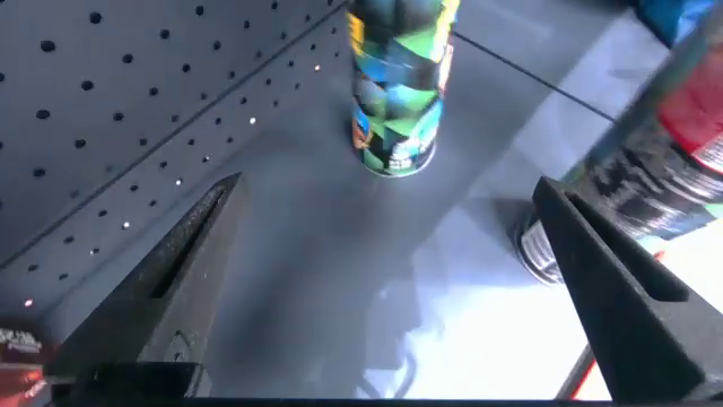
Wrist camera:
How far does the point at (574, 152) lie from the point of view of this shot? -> About 30.1 centimetres.
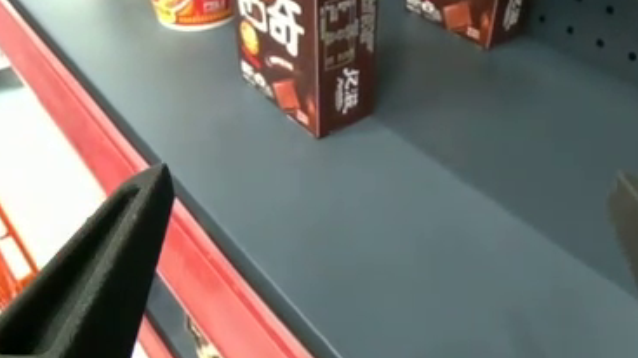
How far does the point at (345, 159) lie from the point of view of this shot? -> About 33.5 centimetres.
